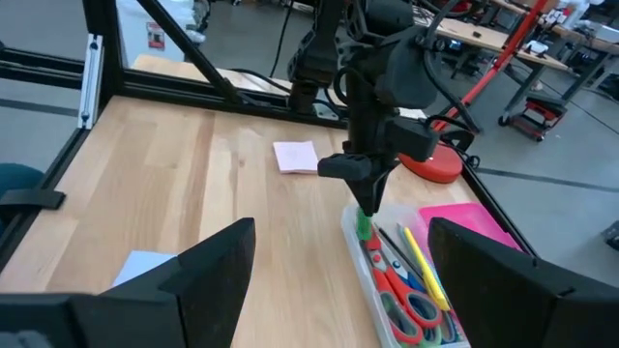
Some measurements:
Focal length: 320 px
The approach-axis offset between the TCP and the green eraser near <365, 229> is 29.4 cm.
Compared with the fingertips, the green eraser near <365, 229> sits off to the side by 6.5 cm right.
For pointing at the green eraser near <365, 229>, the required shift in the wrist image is down.
